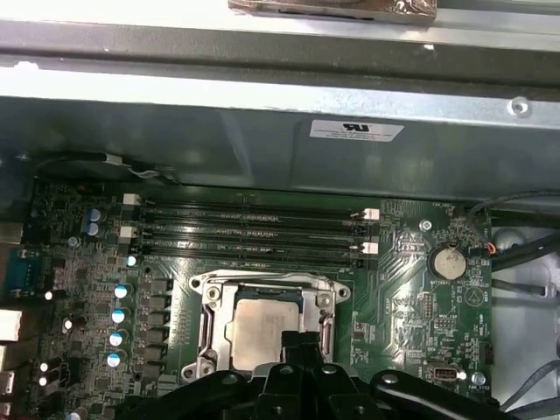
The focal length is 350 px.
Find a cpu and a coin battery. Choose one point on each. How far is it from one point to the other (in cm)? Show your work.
Cpu: at (261, 329), depth ≈ 21.1 cm
Coin battery: at (448, 261), depth ≈ 21.8 cm
Offset in the image plane ≈ 12.4 cm
Depth offset = 21.8 − 21.1 = 0.7 cm
Total distance = √(offset in the image plane² + depth offset²) = √(12.4² + 0.7²) = 12.4 cm
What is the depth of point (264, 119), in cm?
11.4
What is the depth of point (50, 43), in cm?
8.0
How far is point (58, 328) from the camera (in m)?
0.218
